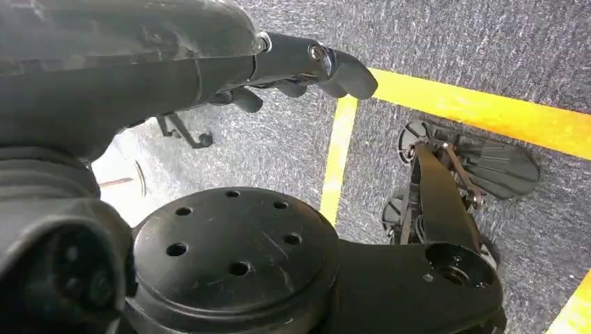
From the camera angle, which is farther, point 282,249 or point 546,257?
point 546,257

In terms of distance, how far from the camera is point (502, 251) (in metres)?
0.561

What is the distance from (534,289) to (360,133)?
1.516 feet

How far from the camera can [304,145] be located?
0.932 m

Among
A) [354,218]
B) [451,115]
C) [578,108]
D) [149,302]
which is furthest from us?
[354,218]

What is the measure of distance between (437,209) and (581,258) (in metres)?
0.365

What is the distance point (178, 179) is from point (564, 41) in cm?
191.1

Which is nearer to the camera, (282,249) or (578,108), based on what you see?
(282,249)

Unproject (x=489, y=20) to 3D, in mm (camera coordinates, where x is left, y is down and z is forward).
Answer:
(-323, -247, 497)

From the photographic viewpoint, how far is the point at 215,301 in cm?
12.3

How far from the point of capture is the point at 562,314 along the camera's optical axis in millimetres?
518

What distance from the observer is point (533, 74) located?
1.535ft

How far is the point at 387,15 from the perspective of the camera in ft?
2.089

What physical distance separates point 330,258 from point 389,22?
62.6cm

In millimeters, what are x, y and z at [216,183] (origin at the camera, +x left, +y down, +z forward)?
(389, 73, 1498)

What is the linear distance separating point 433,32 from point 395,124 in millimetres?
196

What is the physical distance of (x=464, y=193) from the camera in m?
0.374

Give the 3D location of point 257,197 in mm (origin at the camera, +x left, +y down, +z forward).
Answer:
(24, 18, 192)

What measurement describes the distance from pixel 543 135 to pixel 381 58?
13.46 inches

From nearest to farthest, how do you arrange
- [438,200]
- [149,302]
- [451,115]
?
[149,302], [438,200], [451,115]

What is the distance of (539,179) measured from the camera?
1.608 feet

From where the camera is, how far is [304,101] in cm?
89.4
